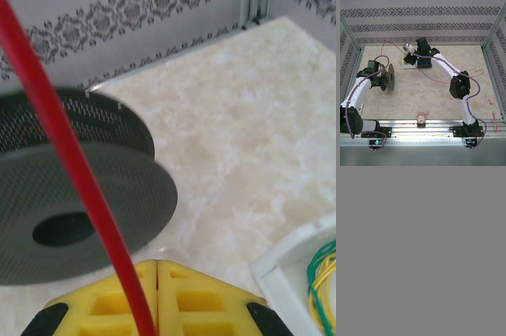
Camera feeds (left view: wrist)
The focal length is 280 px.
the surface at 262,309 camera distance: 62 millimetres
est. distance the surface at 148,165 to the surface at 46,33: 418 millimetres
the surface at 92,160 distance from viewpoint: 174 millimetres
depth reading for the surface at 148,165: 203 millimetres
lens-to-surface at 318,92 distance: 405 millimetres
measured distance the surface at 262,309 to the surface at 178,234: 265 millimetres
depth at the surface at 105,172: 186 millimetres
